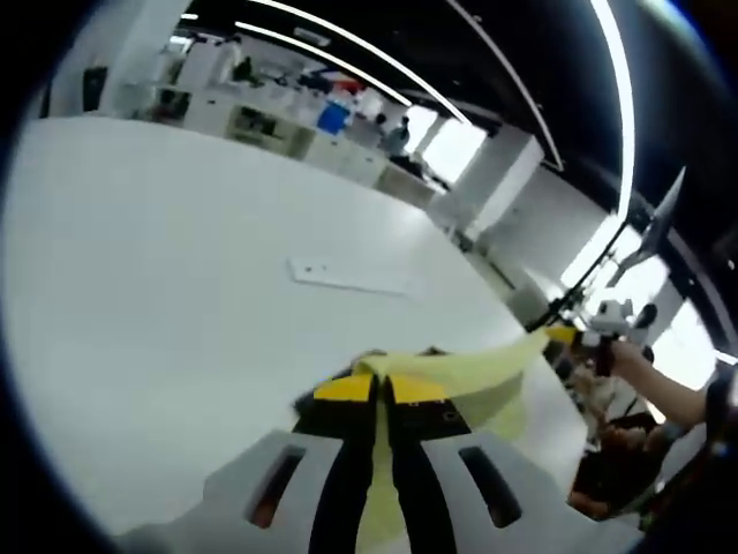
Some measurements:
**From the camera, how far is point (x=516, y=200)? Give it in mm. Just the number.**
4229

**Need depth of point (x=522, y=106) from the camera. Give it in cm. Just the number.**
269

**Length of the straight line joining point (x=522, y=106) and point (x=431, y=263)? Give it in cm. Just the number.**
388

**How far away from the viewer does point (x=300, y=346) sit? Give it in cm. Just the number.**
25

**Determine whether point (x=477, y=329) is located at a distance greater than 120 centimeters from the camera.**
No.

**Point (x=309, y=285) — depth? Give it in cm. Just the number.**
34

